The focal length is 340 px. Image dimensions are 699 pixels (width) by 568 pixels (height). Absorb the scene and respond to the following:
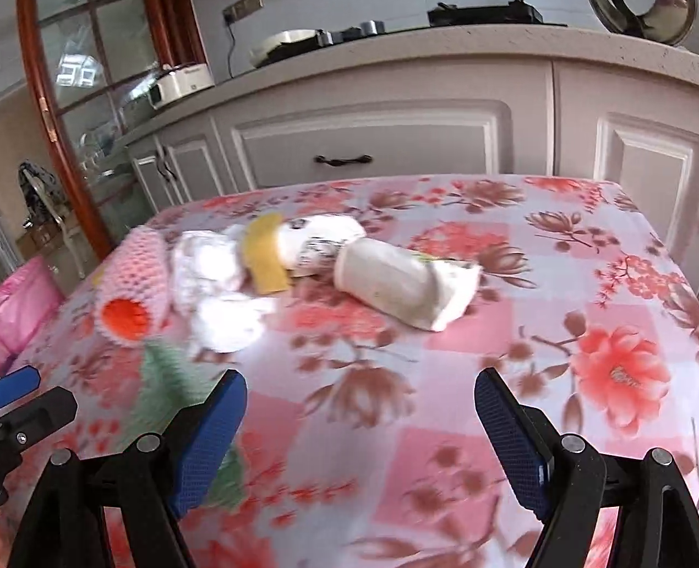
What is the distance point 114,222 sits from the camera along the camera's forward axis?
1.318 metres

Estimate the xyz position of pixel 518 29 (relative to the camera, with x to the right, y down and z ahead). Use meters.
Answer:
(0.194, -0.299, 0.277)

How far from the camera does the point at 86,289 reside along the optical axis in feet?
1.379

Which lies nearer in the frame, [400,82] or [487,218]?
[487,218]

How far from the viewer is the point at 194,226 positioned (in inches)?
18.95

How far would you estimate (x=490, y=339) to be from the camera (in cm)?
20.1

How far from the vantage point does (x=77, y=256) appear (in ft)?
6.850

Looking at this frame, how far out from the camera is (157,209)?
127.6 cm

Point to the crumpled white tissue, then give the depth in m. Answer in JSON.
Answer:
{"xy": [227, 320], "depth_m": 0.228}

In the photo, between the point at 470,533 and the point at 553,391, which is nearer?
the point at 470,533

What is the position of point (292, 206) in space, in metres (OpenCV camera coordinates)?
(-0.076, -0.103, 0.440)

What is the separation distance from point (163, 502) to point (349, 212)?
1.182 ft

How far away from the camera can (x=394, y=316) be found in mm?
236

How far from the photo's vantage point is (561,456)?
0.064 metres

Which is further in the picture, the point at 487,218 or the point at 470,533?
the point at 487,218

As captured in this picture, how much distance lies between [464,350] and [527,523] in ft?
0.369

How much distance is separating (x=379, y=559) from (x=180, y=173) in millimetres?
1127

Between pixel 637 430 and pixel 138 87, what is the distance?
1.922 meters
